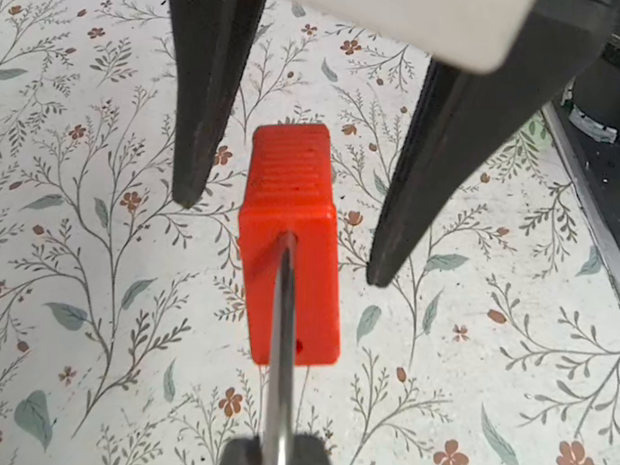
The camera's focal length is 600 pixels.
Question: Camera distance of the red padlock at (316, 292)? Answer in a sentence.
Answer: The scene depth at the red padlock at (316, 292) is 0.130 meters.

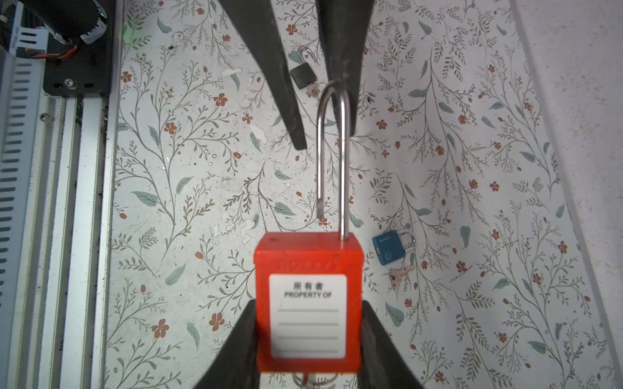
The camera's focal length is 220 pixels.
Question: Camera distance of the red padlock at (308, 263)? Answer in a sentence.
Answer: The scene depth at the red padlock at (308, 263) is 0.075 meters.

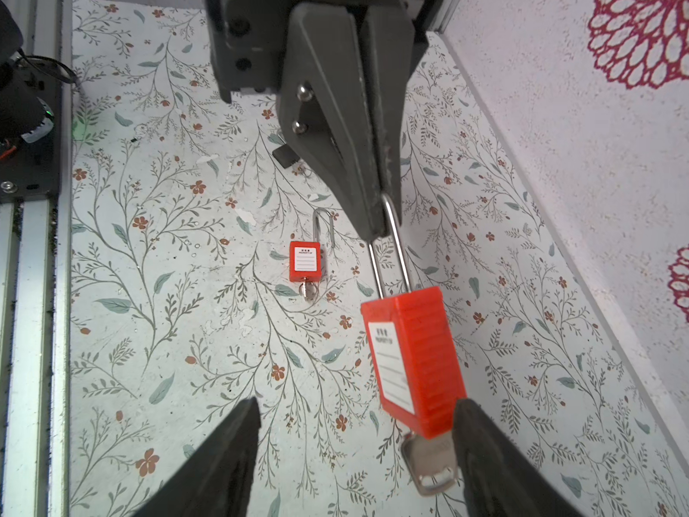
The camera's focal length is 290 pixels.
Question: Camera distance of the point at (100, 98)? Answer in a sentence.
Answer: The scene depth at the point at (100, 98) is 0.407 meters.

